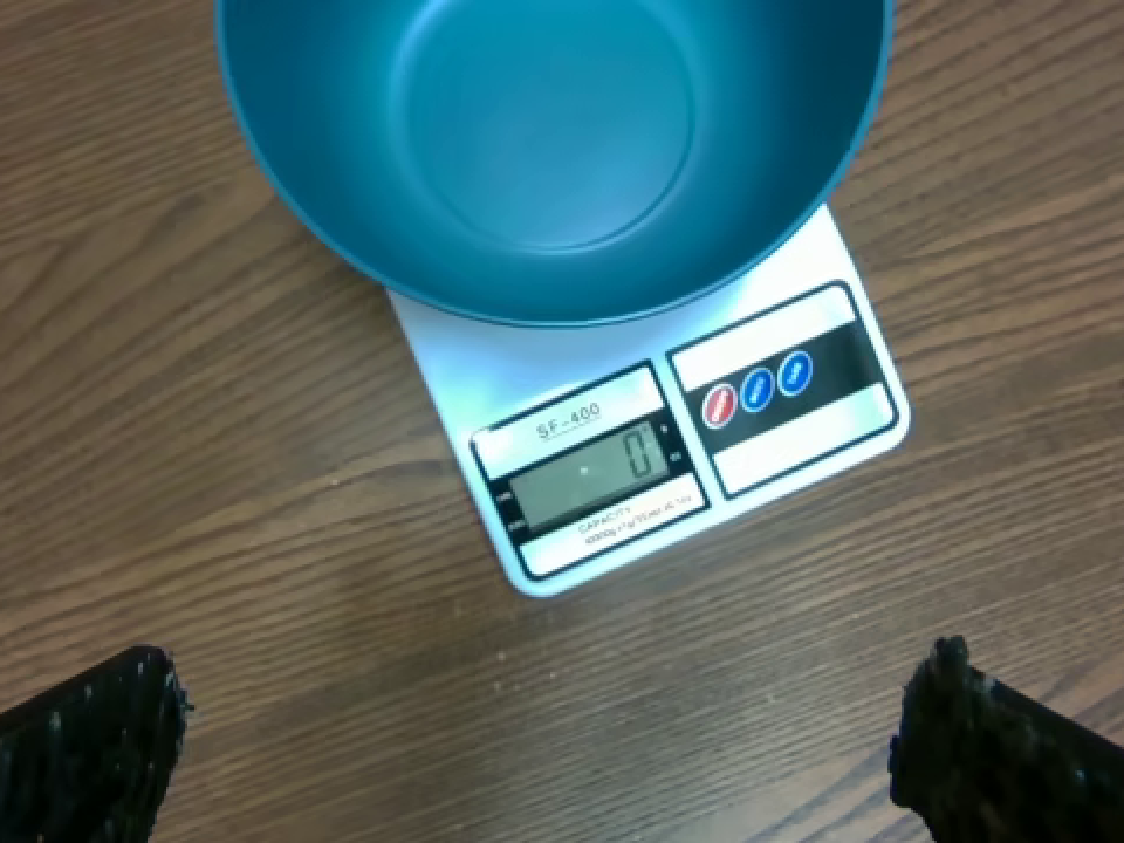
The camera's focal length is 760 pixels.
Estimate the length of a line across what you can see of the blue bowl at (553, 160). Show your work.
True size ~ 14.0 cm
Edge pixels: (261, 162), (846, 162)
Size in the image = 846 - 261 = 585 px
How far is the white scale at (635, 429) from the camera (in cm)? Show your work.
True size ~ 15.0 cm
Edge pixels: (454, 454), (860, 288)
Size in the image = sqrt((860 - 454)**2 + (454 - 288)**2) = 439 px
Distance = focal length * true size / size in the image = 760 * 15.0 / 439 = 26.0 cm
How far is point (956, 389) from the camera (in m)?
0.279
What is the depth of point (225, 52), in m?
0.180
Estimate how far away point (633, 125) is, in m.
0.249
